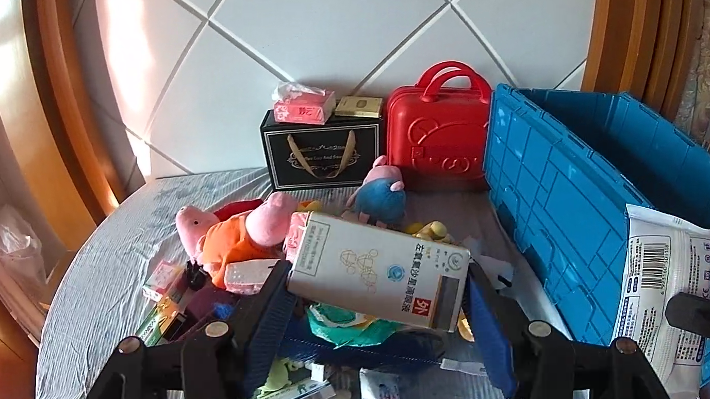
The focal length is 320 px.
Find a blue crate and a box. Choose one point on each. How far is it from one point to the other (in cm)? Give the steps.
Blue crate: pixel (563, 154), depth ≈ 38.4 cm
Box: pixel (348, 145), depth ≈ 72.1 cm
Offset across the image ≈ 32.5 cm
Depth offset = 72.1 - 38.4 = 33.7 cm
Distance = √(offset across the image² + depth offset²) = √(32.5² + 33.7²) = 46.8 cm
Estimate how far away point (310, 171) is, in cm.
75.1
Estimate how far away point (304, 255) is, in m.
0.106
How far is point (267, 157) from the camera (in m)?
0.726
